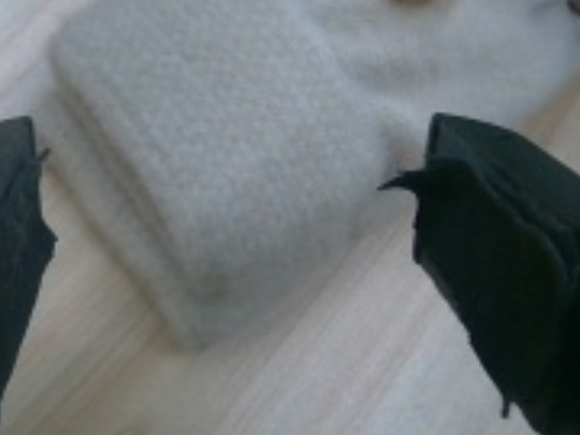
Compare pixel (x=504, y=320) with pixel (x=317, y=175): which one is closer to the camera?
pixel (x=504, y=320)
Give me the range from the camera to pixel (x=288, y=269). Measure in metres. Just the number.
0.168
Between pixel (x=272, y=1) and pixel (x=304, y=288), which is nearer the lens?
pixel (x=272, y=1)
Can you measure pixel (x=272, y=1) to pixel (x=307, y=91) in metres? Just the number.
0.023
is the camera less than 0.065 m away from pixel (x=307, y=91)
Nope
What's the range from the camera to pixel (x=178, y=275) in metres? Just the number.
0.160
